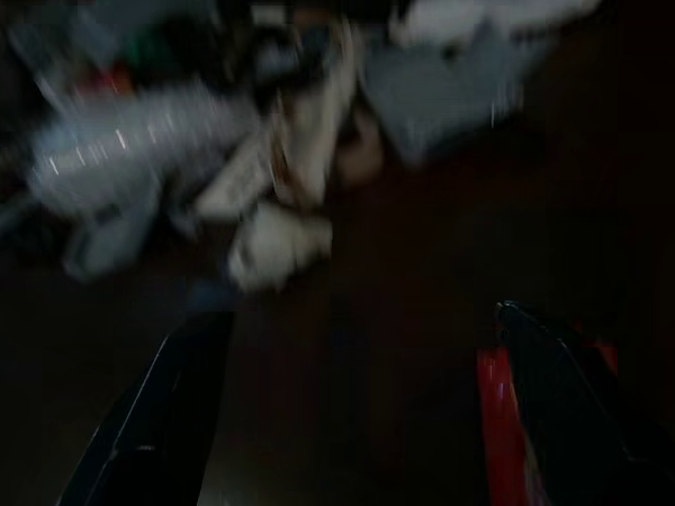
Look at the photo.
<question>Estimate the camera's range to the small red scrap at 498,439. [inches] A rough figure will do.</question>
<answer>4 in</answer>
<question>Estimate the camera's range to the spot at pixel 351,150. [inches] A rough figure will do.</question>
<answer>8 in</answer>
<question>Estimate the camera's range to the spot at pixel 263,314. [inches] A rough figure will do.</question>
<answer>7 in</answer>
